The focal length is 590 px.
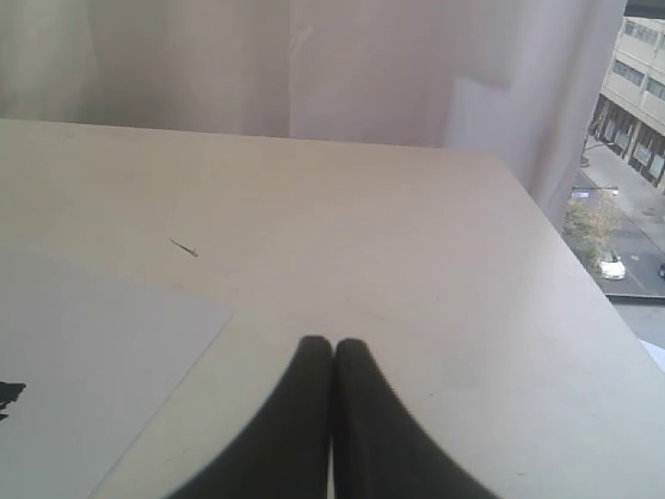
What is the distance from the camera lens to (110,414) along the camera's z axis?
34.3 centimetres

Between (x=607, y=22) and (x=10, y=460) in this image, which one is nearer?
(x=10, y=460)

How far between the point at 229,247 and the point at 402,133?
39.9cm

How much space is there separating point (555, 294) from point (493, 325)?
0.254 feet

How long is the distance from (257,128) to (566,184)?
0.469 m

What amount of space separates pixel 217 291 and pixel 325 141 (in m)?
0.352

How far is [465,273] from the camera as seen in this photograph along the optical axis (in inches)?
19.65

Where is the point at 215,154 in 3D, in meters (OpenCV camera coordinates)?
(-0.136, -0.110, 0.679)

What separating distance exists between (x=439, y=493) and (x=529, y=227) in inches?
21.69

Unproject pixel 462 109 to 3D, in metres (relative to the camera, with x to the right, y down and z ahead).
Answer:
(0.181, -0.195, 0.811)

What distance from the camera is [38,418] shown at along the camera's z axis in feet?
1.109

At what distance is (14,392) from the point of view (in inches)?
13.88

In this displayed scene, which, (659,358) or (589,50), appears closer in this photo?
(589,50)

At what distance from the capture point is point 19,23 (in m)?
0.711

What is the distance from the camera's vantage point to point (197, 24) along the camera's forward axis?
2.365 feet

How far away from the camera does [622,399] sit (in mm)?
383

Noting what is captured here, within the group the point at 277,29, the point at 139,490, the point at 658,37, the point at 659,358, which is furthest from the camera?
the point at 658,37

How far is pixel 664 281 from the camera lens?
189.9 centimetres

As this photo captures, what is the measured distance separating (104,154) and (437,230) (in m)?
0.377

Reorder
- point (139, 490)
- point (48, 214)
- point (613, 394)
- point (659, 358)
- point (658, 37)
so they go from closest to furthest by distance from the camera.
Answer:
point (139, 490) → point (613, 394) → point (48, 214) → point (659, 358) → point (658, 37)

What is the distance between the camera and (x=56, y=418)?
1.111 feet

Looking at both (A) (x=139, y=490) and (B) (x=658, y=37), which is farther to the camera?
(B) (x=658, y=37)

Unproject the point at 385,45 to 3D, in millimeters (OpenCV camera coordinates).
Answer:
(68, -264, 752)
